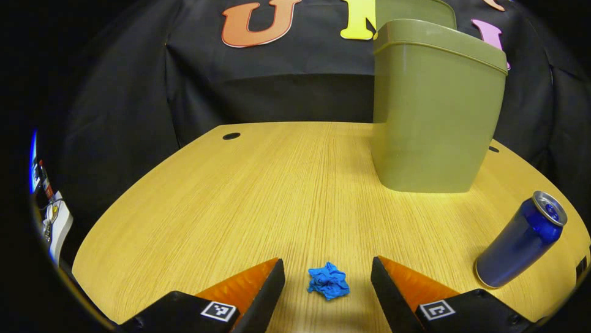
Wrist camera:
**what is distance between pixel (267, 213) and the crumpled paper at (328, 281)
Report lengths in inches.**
5.0

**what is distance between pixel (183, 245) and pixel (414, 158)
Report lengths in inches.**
12.8

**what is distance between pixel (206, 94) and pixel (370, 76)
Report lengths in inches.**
23.6

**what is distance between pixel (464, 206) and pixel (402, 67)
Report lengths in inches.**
9.4

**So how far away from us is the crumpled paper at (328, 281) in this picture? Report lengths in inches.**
5.4

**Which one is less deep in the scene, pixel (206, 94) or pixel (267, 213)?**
pixel (267, 213)

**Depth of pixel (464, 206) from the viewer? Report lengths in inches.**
8.0

